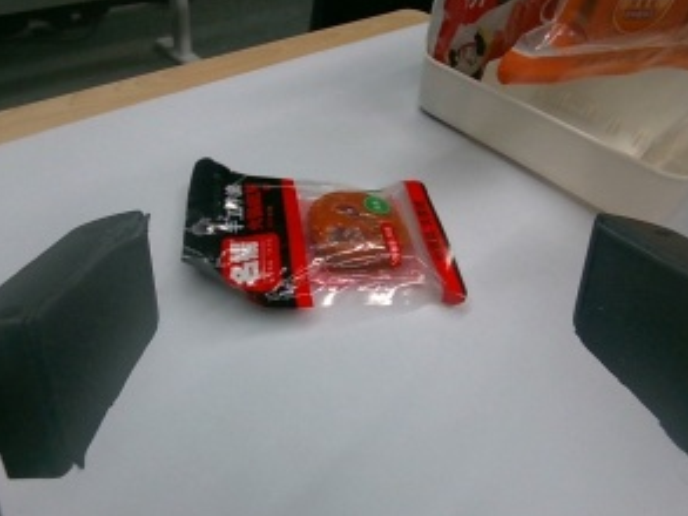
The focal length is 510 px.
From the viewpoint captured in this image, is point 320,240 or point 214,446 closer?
point 214,446

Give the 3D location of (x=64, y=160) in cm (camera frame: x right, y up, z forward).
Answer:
(-18.7, 6.5, 33.6)

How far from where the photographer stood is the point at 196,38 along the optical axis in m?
1.90

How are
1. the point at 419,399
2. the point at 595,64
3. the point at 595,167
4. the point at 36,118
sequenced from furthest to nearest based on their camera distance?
the point at 36,118 → the point at 595,167 → the point at 595,64 → the point at 419,399

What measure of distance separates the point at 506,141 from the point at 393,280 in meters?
0.18

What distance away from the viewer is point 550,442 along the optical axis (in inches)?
9.45

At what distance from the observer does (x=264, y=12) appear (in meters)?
2.16

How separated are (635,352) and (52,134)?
38.4 centimetres

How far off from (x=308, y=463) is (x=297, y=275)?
98mm

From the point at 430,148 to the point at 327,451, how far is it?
0.27 meters

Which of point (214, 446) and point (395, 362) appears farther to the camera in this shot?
point (395, 362)

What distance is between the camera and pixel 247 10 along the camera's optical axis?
216.4 cm

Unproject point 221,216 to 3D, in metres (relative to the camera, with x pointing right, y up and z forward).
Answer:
(-0.073, 0.024, 0.303)

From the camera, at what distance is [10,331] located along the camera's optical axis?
0.06 metres

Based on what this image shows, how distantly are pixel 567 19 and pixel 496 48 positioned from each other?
13.8cm

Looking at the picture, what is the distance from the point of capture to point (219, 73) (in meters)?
0.48

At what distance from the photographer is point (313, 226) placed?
0.30 meters

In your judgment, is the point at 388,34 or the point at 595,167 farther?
the point at 388,34

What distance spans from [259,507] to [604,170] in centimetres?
30.3

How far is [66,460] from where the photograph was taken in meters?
0.07

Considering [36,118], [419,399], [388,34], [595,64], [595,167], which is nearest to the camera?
[419,399]

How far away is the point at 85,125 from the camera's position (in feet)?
1.20

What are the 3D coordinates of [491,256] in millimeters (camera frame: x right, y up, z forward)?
(94, 1, 327)
